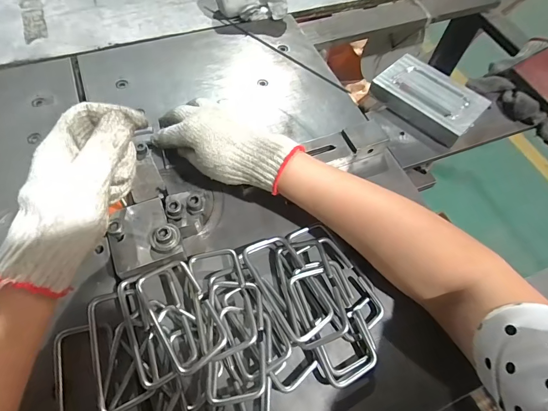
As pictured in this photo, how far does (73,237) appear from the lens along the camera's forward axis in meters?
0.26

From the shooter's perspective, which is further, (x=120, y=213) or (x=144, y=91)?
(x=144, y=91)

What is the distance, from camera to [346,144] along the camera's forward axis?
42.4cm

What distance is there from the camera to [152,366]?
0.978 ft

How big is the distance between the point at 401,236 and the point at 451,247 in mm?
44

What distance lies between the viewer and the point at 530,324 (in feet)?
0.82

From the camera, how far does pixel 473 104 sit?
48.4 centimetres

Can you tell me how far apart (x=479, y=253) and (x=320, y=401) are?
0.20 m

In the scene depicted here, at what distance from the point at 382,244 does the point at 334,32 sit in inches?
17.57

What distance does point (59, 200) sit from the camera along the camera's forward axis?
250mm

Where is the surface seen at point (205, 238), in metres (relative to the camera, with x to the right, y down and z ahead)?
(-0.076, 0.037, 0.377)

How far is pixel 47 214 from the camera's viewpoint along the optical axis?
0.25 meters

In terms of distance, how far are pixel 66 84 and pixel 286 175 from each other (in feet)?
1.19

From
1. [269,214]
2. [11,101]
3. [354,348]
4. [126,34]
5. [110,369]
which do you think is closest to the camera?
[110,369]

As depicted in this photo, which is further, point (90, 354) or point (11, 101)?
point (11, 101)

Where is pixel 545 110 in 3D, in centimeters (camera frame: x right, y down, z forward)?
(39.1, -13.8, 49.0)

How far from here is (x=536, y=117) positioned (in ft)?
1.68

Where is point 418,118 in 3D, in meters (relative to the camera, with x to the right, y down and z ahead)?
(0.196, -0.118, 0.462)

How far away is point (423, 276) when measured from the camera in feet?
1.02

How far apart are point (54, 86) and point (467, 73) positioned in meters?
0.88

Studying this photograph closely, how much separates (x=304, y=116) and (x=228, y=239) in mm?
213

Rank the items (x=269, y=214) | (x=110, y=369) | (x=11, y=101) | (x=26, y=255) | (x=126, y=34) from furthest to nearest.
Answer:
(x=126, y=34)
(x=11, y=101)
(x=269, y=214)
(x=110, y=369)
(x=26, y=255)

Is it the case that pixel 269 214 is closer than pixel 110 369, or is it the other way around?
pixel 110 369
